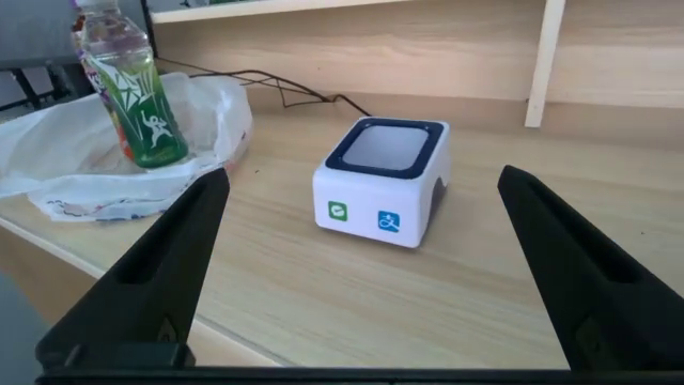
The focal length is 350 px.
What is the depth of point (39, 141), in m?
0.474
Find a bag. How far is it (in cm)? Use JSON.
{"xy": [65, 165], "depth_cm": 49.5}
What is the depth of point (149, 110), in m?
0.429
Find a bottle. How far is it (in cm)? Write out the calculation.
Pixel: (120, 55)
Endpoints: (106, 88), (155, 70)
Apparent span = sqrt((155 - 106)^2 + (88 - 70)^2) = 52 px
Actual span: about 5.8 cm
Depth = focal length * actual span / apparent span = 350 * 5.8 / 52 = 39.0 cm
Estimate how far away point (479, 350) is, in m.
0.215
